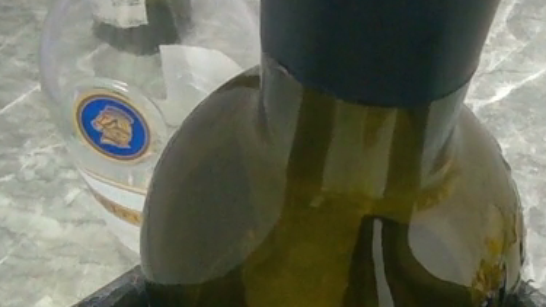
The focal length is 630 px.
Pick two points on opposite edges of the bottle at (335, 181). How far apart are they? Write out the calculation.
True size ≈ 6.7 cm
Edge pixels: (156, 168), (518, 195)
Size in the image = sqrt((518 - 156)^2 + (195 - 168)^2) = 363 px
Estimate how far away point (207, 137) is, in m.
0.104
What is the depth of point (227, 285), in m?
0.100
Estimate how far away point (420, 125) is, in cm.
8.0
